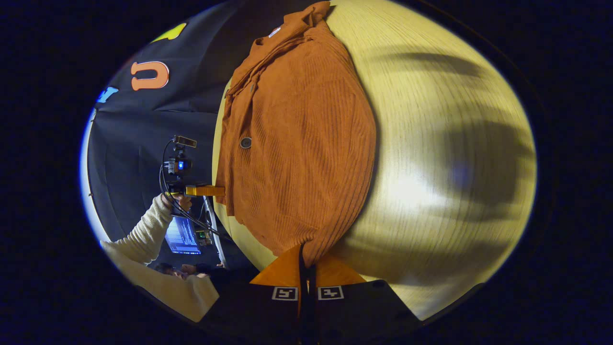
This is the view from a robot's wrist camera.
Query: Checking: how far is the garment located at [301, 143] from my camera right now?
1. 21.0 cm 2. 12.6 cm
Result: 2
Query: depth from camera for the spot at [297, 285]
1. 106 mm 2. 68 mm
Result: 2
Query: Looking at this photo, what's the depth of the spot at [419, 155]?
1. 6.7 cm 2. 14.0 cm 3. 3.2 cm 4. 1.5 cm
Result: 1
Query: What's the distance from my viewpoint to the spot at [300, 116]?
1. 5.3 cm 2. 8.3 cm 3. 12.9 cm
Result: 3
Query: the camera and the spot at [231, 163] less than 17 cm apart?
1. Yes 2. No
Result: 2
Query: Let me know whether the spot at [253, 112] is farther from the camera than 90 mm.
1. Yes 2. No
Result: 1
